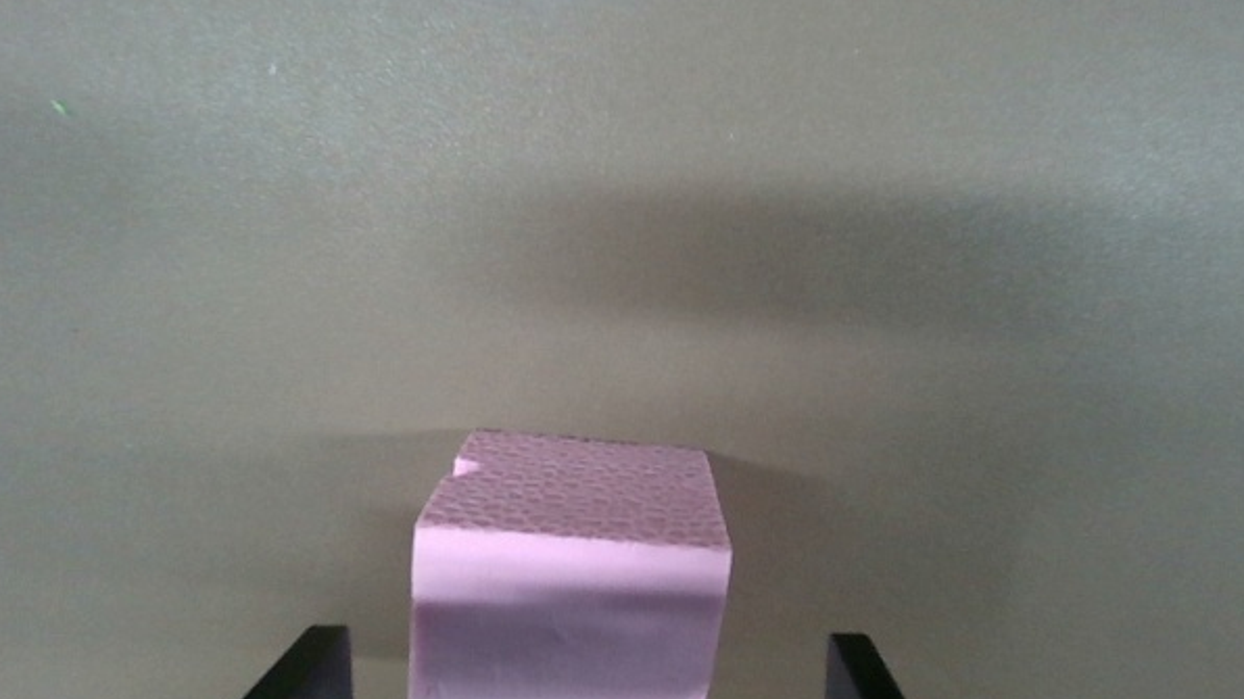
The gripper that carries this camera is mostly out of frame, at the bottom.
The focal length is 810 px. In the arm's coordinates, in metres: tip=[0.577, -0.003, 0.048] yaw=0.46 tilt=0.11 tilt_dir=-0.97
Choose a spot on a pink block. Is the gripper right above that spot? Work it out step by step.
Pink block: at (572, 560)
Going straight down, the gripper lands at: (590, 675)
Gap right in the image ≈ -0.002 m
Gap up in the image ≈ 0.028 m
Image right, in the arm's axes = (cos(yaw), sin(yaw)) = (cos(0.46), sin(0.46)) = (0.896, 0.444)
Image up, in the arm's axes = (-sin(yaw), cos(yaw)) = (-0.444, 0.896)
Move = gap right × image right + gap up × image up = -0.002 × (0.896, 0.444) + 0.028 × (-0.444, 0.896) = (-0.014, 0.024) m
Goal = tip + move = (0.577, -0.003) + (-0.014, 0.024) = (0.563, 0.021) m
Length of the move = √((-0.014)² + 0.024²) = 0.028 m
Lined up (within 0.02 m)? 0.028 ≥ 0.02, so no
